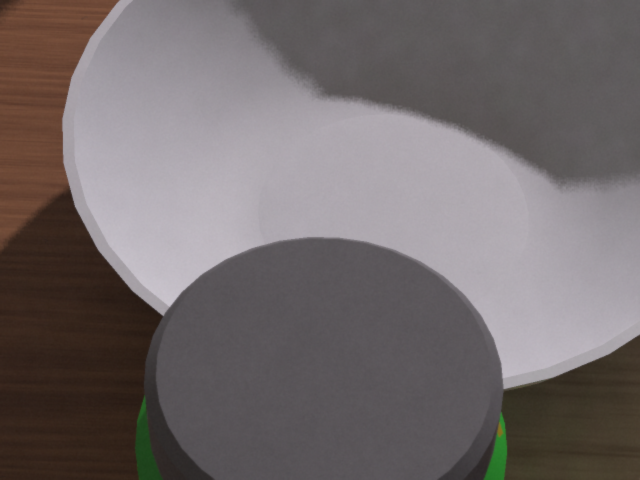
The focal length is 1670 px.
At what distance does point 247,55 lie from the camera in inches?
19.86

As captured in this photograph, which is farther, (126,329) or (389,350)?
(126,329)

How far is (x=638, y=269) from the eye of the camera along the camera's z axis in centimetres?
44.9

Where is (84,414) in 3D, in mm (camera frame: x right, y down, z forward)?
(-62, 46, 442)

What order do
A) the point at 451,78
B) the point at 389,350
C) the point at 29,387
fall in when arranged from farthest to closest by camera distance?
the point at 451,78
the point at 29,387
the point at 389,350

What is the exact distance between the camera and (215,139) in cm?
49.2

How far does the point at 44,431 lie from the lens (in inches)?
17.25

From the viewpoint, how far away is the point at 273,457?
0.844ft

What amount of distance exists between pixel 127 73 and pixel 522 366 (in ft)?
0.47

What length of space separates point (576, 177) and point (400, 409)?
0.776ft

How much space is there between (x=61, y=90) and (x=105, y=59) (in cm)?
5.2

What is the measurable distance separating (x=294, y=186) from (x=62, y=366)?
8.7 centimetres

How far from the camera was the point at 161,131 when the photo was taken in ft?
1.58

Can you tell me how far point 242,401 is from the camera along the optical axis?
0.26 m

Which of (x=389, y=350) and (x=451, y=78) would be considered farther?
(x=451, y=78)

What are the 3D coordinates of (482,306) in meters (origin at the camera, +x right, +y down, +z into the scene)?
(0.045, 0.018, 0.461)

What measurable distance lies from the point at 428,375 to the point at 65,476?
186mm

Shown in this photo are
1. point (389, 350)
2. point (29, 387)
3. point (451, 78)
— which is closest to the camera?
point (389, 350)

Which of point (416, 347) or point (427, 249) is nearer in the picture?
point (416, 347)

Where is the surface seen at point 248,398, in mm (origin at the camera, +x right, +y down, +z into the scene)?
(-11, 25, 264)

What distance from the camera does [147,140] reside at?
47.6 centimetres

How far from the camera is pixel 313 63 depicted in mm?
511

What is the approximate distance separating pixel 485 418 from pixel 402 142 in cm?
24.3
